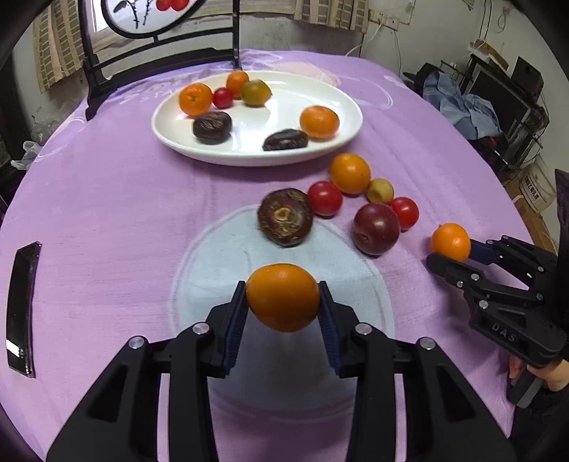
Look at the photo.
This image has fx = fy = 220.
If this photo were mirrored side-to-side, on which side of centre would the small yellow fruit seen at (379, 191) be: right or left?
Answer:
left
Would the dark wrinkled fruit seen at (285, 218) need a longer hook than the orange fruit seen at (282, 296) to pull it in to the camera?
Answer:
yes
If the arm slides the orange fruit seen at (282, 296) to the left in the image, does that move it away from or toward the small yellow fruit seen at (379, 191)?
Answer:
away from
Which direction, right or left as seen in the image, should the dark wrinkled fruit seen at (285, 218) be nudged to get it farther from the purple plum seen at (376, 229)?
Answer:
left
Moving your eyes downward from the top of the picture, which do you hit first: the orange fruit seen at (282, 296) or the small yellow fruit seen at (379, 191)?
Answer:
the small yellow fruit
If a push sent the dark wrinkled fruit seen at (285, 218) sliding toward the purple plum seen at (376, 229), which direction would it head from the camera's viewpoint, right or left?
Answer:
right
